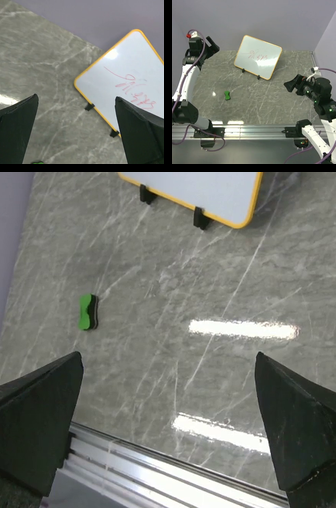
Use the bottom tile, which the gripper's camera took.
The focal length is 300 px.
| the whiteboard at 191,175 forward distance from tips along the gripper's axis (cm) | 39.5 |
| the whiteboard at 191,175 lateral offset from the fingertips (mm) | right: 23 |
